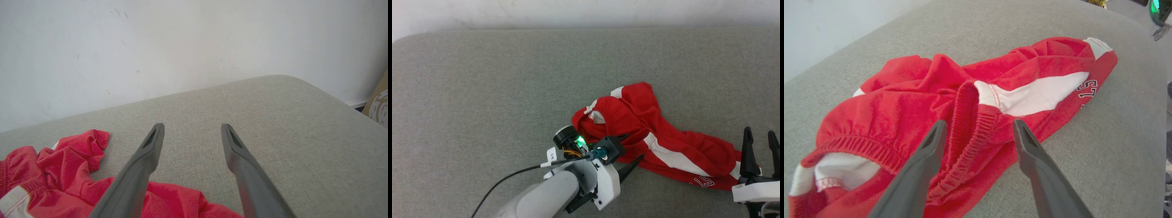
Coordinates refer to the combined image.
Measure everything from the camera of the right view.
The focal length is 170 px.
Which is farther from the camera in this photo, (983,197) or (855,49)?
(855,49)

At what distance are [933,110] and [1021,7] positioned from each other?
32.6 centimetres

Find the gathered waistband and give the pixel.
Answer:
(970, 128)

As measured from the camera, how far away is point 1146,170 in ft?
0.518

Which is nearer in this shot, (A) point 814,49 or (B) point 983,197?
(B) point 983,197

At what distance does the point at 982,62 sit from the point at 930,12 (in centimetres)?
23.0

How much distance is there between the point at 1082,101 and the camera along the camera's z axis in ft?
0.601

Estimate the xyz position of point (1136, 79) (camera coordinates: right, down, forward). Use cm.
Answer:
(22.4, -4.1, 22.5)

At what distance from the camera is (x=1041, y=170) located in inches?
2.78

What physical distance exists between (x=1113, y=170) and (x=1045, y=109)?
0.286 ft

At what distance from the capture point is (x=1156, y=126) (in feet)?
0.608

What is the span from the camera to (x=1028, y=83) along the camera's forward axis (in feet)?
0.530

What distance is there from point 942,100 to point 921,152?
77 millimetres

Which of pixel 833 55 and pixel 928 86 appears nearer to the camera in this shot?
pixel 928 86

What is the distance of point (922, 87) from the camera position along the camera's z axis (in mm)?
156

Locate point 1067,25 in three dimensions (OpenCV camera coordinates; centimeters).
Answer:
(16.6, -15.6, 30.2)

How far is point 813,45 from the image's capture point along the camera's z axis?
337mm

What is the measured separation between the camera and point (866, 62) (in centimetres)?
24.0
